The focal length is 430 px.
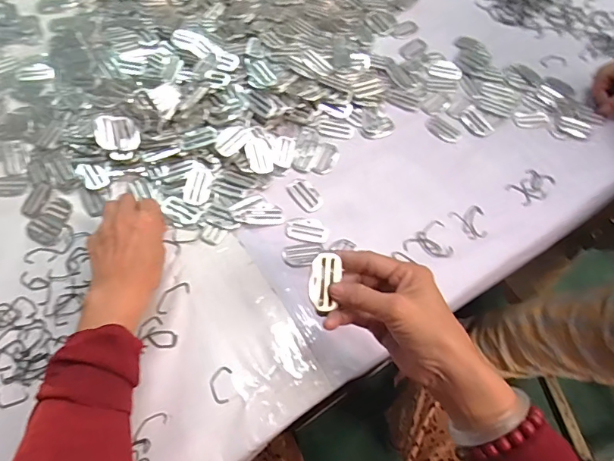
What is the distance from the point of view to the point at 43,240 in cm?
49.0

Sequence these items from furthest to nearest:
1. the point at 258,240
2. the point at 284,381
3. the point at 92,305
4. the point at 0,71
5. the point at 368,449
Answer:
the point at 368,449
the point at 0,71
the point at 258,240
the point at 284,381
the point at 92,305

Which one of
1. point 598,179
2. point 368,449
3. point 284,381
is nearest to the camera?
point 284,381

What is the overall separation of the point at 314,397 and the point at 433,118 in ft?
1.30

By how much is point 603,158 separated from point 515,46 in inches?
9.00

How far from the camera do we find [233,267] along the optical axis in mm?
483

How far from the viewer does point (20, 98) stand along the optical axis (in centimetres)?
58.7

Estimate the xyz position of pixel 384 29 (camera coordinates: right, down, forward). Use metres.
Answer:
(0.121, -0.312, 0.669)

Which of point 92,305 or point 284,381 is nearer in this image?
point 92,305

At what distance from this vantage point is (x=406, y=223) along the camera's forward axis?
1.677ft

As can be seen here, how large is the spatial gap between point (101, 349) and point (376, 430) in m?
0.91

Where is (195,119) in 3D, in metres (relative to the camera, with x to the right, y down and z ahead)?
(-0.141, -0.141, 0.547)

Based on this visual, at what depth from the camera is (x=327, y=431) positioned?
1.07 meters

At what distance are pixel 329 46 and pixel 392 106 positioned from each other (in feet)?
0.42

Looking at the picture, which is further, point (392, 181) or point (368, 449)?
point (368, 449)

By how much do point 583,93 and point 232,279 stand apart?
0.56 m

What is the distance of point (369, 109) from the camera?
0.59m

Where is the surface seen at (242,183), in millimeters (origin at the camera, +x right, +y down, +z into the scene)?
(-78, -58, 525)

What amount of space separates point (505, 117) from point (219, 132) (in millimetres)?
385

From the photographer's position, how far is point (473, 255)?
486 mm

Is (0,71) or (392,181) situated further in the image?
(0,71)

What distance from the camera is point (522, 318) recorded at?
2.457 feet

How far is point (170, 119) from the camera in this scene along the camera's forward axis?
54.4 centimetres
